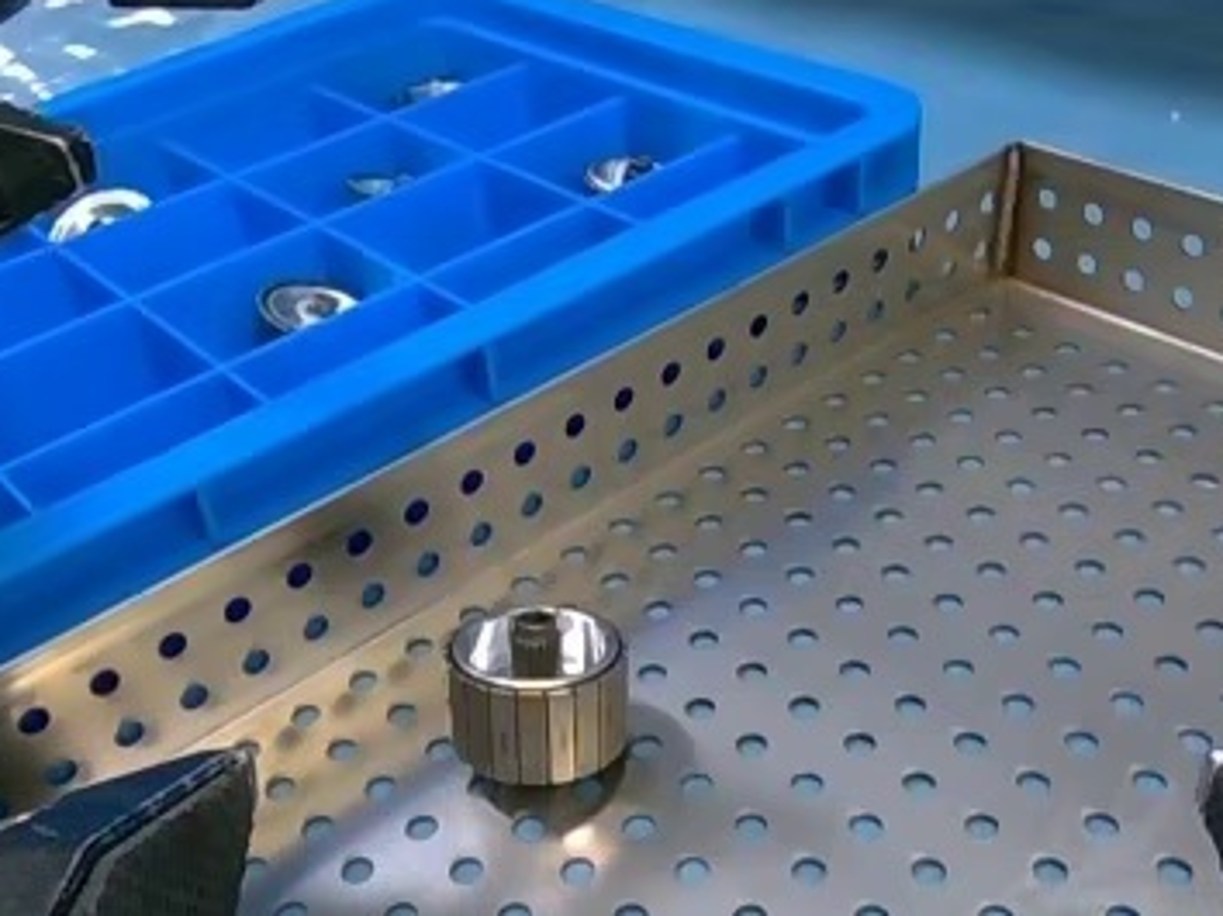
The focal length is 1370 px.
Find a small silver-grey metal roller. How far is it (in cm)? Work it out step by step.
Position in the image: (540, 668)
Edges: (538, 606), (538, 786)
Apparent size = 786 − 606 = 180 px
Physical size ≈ 3.4 cm
Distance = focal length × physical size / apparent size = 1370 × 3.4 / 180 = 25.9 cm
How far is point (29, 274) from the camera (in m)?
0.384
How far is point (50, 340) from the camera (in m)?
0.348
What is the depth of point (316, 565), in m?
0.286
